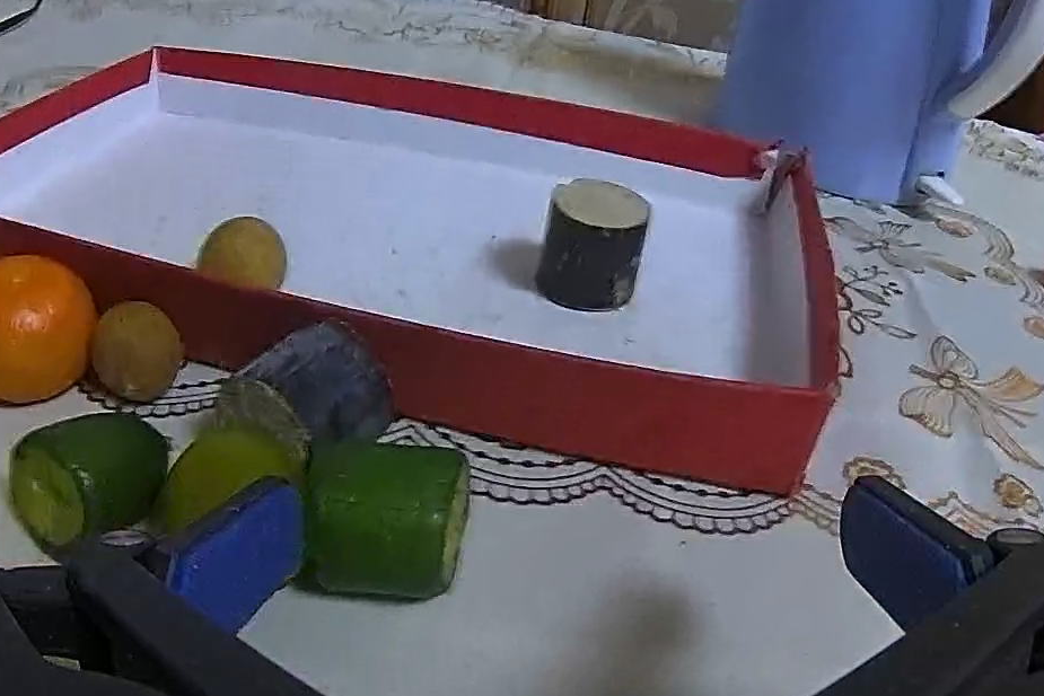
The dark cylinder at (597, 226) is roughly 3.2 centimetres across.
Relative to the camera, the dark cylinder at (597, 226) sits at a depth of 26.7 centimetres.
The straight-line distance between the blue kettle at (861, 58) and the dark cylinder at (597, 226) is 21.6 centimetres.
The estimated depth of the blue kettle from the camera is 40.1 centimetres.
